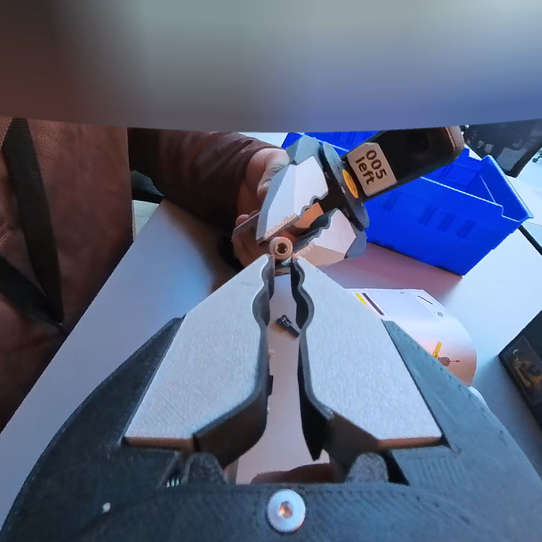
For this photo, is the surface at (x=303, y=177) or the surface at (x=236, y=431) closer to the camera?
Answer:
the surface at (x=236, y=431)
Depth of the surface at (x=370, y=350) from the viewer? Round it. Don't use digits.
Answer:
three inches
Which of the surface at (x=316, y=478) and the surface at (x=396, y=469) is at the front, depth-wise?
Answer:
the surface at (x=396, y=469)
